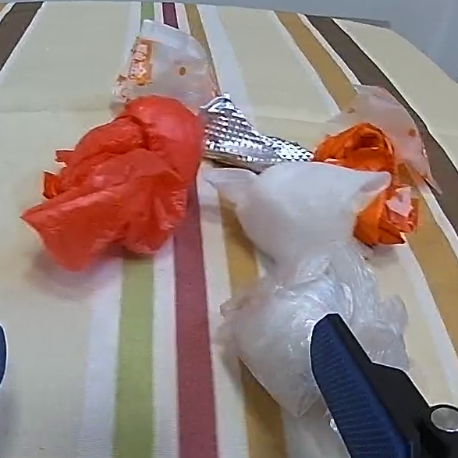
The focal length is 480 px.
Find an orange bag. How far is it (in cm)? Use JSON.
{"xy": [122, 186], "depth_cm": 15.9}
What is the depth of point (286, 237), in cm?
16.8
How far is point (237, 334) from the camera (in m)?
0.134
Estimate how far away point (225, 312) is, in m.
0.170
